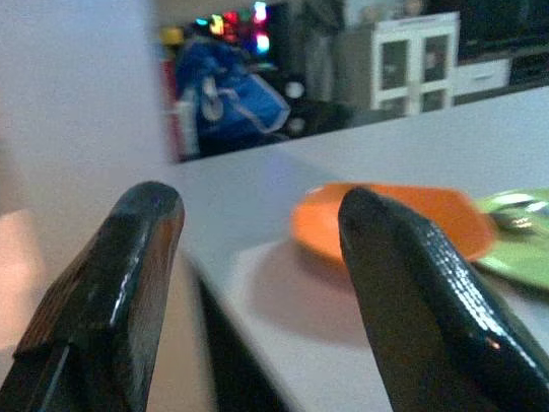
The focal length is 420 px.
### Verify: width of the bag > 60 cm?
no

